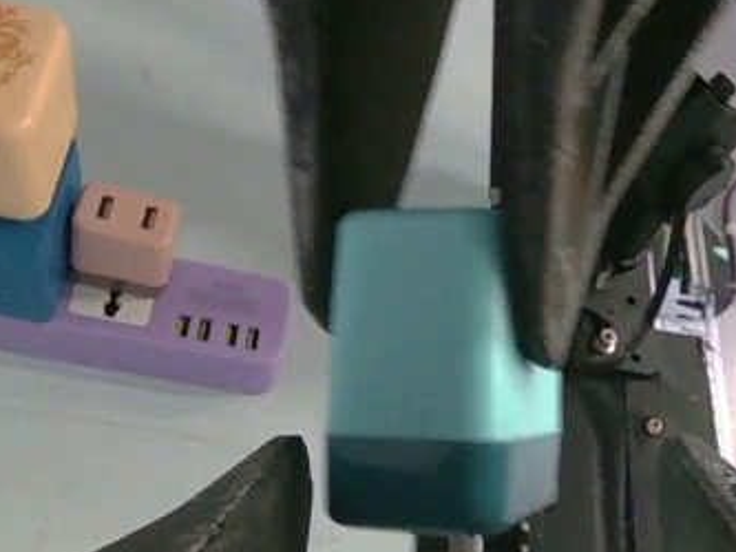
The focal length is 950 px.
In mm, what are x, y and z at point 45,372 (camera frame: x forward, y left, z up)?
(450, 144, -44)

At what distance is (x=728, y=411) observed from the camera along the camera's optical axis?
530mm

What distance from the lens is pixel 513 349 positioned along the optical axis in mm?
129

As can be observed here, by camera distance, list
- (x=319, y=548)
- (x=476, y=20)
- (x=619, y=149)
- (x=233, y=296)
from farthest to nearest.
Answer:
(x=476, y=20), (x=233, y=296), (x=319, y=548), (x=619, y=149)

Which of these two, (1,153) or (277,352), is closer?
(1,153)

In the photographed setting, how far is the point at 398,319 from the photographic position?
0.13m

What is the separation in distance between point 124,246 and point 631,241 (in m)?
0.27

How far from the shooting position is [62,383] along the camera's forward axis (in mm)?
448

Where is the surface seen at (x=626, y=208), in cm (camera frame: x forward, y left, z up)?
(51.2, -14.2, 3.7)

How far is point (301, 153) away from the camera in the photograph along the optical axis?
13.9 cm

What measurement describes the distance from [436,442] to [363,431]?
1.0 centimetres

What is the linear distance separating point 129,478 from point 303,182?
12.66 inches

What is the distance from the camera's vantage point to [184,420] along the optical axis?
45.1cm

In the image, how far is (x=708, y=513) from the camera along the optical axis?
10.4 cm

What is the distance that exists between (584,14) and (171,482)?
0.36 m

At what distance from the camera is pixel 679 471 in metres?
0.12

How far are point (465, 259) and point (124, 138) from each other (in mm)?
439

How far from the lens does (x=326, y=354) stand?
0.49 metres

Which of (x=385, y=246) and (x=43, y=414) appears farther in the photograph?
(x=43, y=414)

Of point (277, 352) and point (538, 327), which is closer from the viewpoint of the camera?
point (538, 327)

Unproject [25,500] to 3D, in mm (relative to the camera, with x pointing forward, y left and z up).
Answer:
(414, 142, -95)

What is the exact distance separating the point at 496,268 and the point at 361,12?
4.2 cm

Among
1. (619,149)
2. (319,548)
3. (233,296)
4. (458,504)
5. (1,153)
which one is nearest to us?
(458,504)
